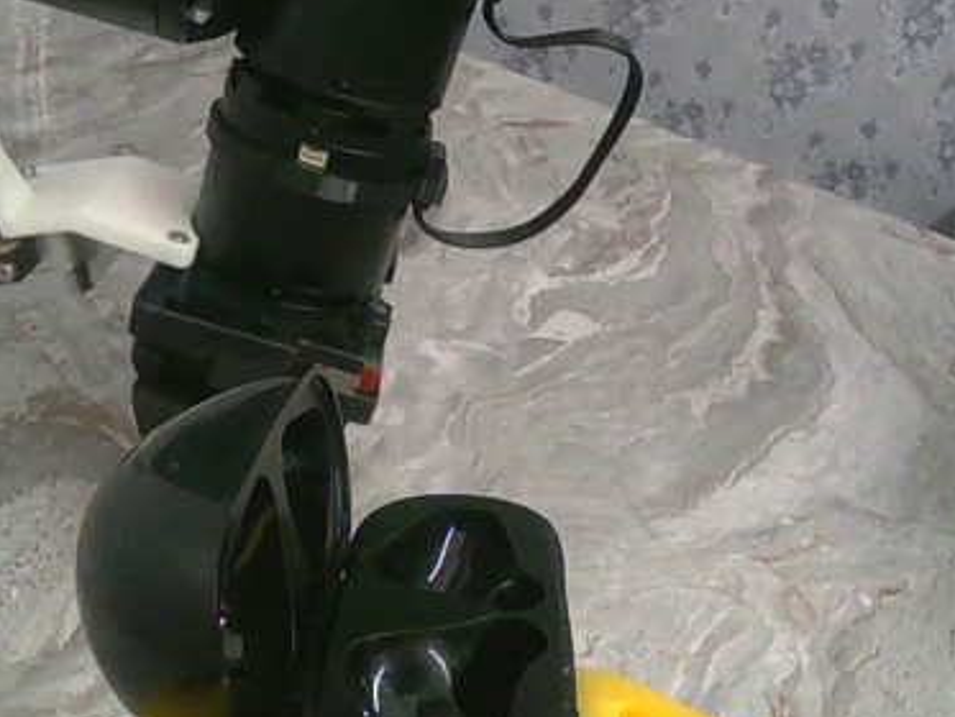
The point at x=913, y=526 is 0.0 inches above the work surface.
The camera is 11.3 inches above the work surface.
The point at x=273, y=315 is 4.5 inches above the work surface.
